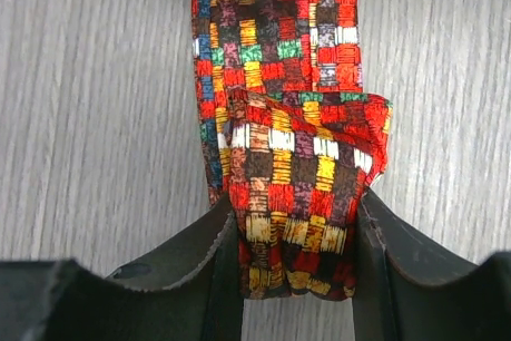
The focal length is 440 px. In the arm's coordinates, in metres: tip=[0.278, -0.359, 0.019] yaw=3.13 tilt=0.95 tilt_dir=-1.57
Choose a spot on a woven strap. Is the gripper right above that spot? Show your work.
Woven strap: pixel (294, 137)
Spot straight below the gripper: (304, 188)
Offset right in the picture ≈ -0.001 m
Offset up in the picture ≈ 0.015 m
Picture right, in the arm's axes = (cos(yaw), sin(yaw)) = (cos(3.13), sin(3.13)) = (-1.000, 0.012)
Picture up, in the arm's axes = (-sin(yaw), cos(yaw)) = (-0.012, -1.000)
Move = offset right * picture right + offset up * picture up = -0.001 * (-1.000, 0.012) + 0.015 * (-0.012, -1.000) = (0.001, -0.015) m
Target = tip + move = (0.278, -0.359) + (0.001, -0.015) = (0.279, -0.374) m
Length of the move = sqrt(0.001^2 + (-0.015)^2) = 0.015 m
Lined up (within 0.02 m)? 0.015 < 0.02, so yes
